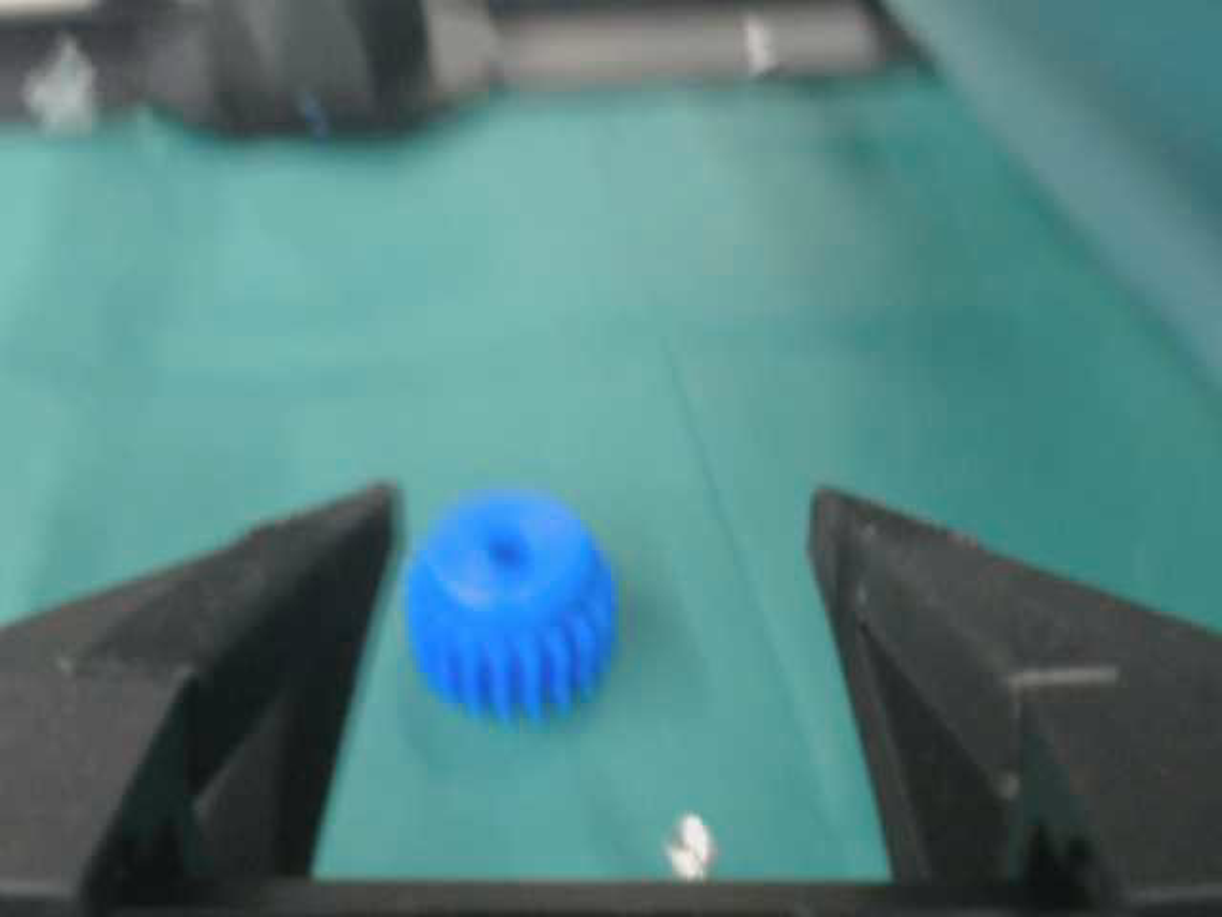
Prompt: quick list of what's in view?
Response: A blue gear on a green surface, two dark gripper fingers, a small whitish spot near the bottom, and blurry dark and grey equipment at the back.

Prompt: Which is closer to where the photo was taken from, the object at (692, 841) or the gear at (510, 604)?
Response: object at (692, 841)

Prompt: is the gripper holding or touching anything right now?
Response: No, the fingers are open and don't appear to be holding anything.

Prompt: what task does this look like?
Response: Probably picking up a gear

